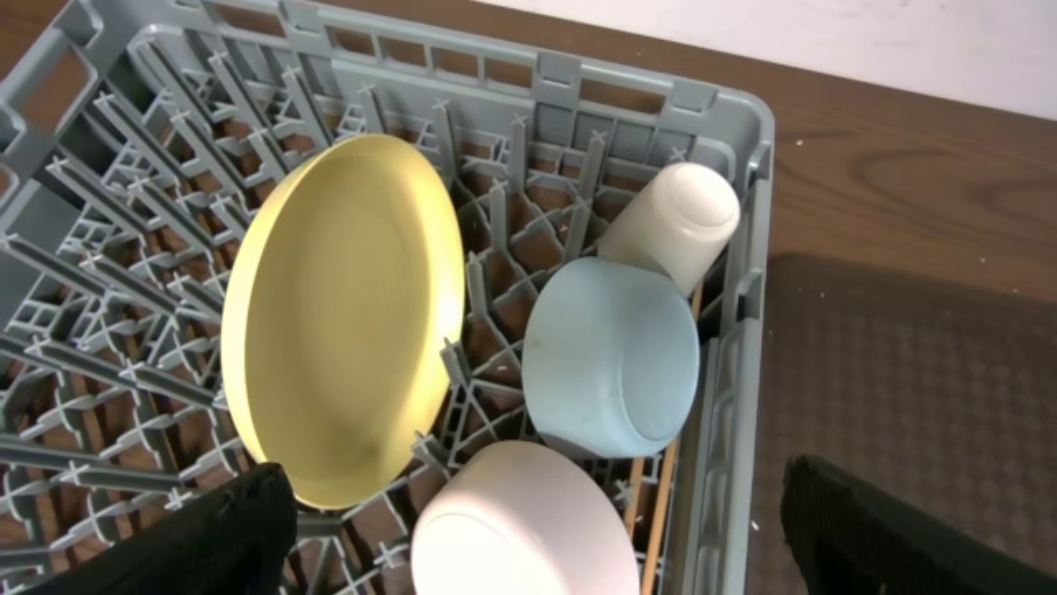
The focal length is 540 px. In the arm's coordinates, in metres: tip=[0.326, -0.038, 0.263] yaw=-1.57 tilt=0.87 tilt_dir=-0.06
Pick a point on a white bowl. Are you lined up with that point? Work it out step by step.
White bowl: pixel (521, 529)
Spot straight below the gripper: (503, 515)
Error right in the picture ~ 0.008 m
Error up in the picture ~ -0.006 m
Picture right, in the arm's axes = (cos(yaw), sin(yaw)) = (cos(-1.57), sin(-1.57)) = (0.001, -1.000)
Picture up, in the arm's axes = (-sin(yaw), cos(yaw)) = (1.000, 0.001)
Move = error right * picture right + error up * picture up = 0.008 * (0.001, -1.000) + (-0.006) * (1.000, 0.001) = (-0.006, -0.008) m
Goal = tip + move = (0.326, -0.038) + (-0.006, -0.008) = (0.320, -0.046) m
Distance to move = sqrt((-0.006)**2 + (-0.008)**2) = 0.010 m
Lined up (within 0.02 m)? 0.010 < 0.02, so yes
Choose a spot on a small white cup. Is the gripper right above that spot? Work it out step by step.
Small white cup: pixel (677, 223)
Spot straight below the gripper: (503, 515)
Error right in the picture ~ 0.098 m
Error up in the picture ~ 0.161 m
Picture right, in the arm's axes = (cos(yaw), sin(yaw)) = (cos(-1.57), sin(-1.57)) = (0.001, -1.000)
Picture up, in the arm's axes = (-sin(yaw), cos(yaw)) = (1.000, 0.001)
Move = error right * picture right + error up * picture up = 0.098 * (0.001, -1.000) + 0.161 * (1.000, 0.001) = (0.161, -0.098) m
Goal = tip + move = (0.326, -0.038) + (0.161, -0.098) = (0.487, -0.136) m
Distance to move = sqrt(0.161**2 + (-0.098)**2) = 0.188 m
Lined up (within 0.02 m)? 0.188 >= 0.02, so no
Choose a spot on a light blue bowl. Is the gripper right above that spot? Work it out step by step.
Light blue bowl: pixel (611, 357)
Spot straight below the gripper: (503, 515)
Error right in the picture ~ 0.050 m
Error up in the picture ~ 0.071 m
Picture right, in the arm's axes = (cos(yaw), sin(yaw)) = (cos(-1.57), sin(-1.57)) = (0.001, -1.000)
Picture up, in the arm's axes = (-sin(yaw), cos(yaw)) = (1.000, 0.001)
Move = error right * picture right + error up * picture up = 0.050 * (0.001, -1.000) + 0.071 * (1.000, 0.001) = (0.071, -0.050) m
Goal = tip + move = (0.326, -0.038) + (0.071, -0.050) = (0.397, -0.088) m
Distance to move = sqrt(0.071**2 + (-0.050)**2) = 0.087 m
Lined up (within 0.02 m)? 0.087 >= 0.02, so no
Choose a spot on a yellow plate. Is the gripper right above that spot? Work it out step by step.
Yellow plate: pixel (339, 314)
Spot straight below the gripper: (503, 515)
Error right in the picture ~ -0.087 m
Error up in the picture ~ 0.095 m
Picture right, in the arm's axes = (cos(yaw), sin(yaw)) = (cos(-1.57), sin(-1.57)) = (0.001, -1.000)
Picture up, in the arm's axes = (-sin(yaw), cos(yaw)) = (1.000, 0.001)
Move = error right * picture right + error up * picture up = -0.087 * (0.001, -1.000) + 0.095 * (1.000, 0.001) = (0.095, 0.087) m
Goal = tip + move = (0.326, -0.038) + (0.095, 0.087) = (0.421, 0.049) m
Distance to move = sqrt(0.095**2 + 0.087**2) = 0.129 m
Lined up (within 0.02 m)? 0.129 >= 0.02, so no
